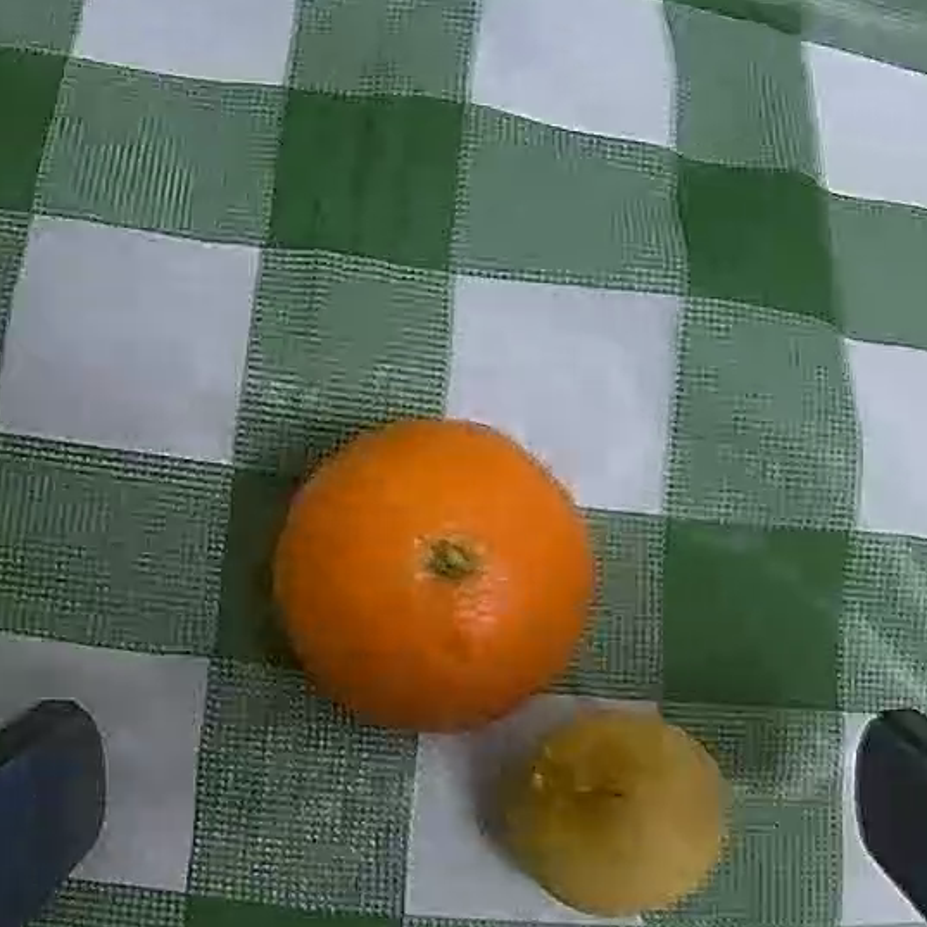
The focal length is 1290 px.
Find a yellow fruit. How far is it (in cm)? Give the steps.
Position in the image: (615, 815)
Opposite edges: (542, 885), (699, 744)
Size in pixels = sqrt((699 - 542)**2 + (885 - 744)**2) = 211 px
Physical size ~ 2.6 cm
Depth = focal length * physical size / size in pixels = 1290 * 2.6 / 211 = 15.9 cm
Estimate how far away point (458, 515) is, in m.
0.147
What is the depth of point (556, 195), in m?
0.190
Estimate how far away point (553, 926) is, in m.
0.159
